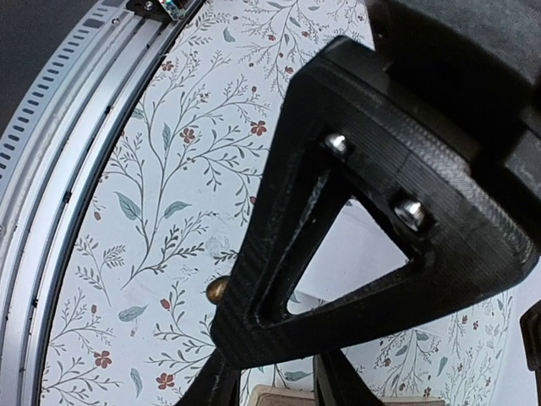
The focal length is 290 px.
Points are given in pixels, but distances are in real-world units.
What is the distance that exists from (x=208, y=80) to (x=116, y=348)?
0.294m

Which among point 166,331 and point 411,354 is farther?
point 411,354

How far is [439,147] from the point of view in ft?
0.154

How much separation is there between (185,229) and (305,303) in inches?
5.55

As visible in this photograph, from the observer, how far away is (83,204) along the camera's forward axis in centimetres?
23.4

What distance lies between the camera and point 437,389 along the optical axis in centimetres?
31.5

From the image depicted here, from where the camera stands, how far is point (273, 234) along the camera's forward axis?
69 millimetres

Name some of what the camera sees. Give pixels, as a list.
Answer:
- small round brown knob [217, 290]

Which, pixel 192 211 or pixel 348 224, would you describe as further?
pixel 348 224

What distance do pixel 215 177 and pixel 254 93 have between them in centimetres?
11.2

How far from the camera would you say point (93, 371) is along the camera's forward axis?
0.664 feet

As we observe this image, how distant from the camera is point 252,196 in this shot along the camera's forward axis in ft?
0.950

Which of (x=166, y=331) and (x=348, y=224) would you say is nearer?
(x=166, y=331)

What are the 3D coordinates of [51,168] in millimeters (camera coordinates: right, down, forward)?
(-218, -32, 228)

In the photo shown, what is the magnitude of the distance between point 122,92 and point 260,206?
0.278 meters

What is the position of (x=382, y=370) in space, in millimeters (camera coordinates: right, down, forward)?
(136, 207, 294)

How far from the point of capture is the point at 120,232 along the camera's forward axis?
24.1 centimetres

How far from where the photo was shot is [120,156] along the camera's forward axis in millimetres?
255
